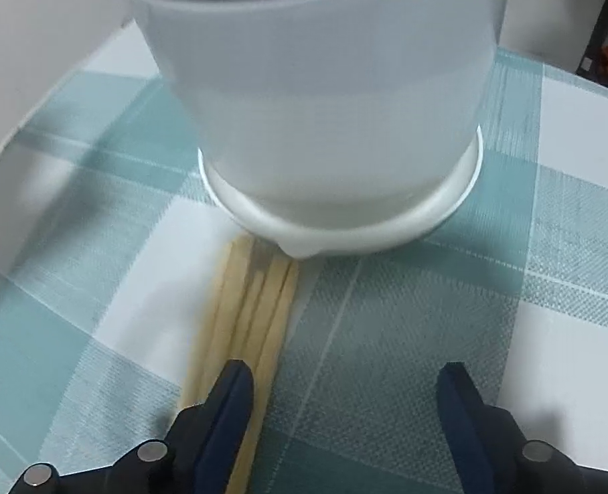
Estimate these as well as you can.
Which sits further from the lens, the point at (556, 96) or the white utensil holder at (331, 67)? the point at (556, 96)
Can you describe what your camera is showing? A white pot-like container on a white saucer stands on a teal, grey and white checked cloth, with several light wooden sticks lying in front of it and two dark gripper fingers at the bottom.
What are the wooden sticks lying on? A checked cloth
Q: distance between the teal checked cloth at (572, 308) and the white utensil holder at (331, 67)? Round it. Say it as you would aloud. twelve centimetres
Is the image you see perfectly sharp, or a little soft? A little soft
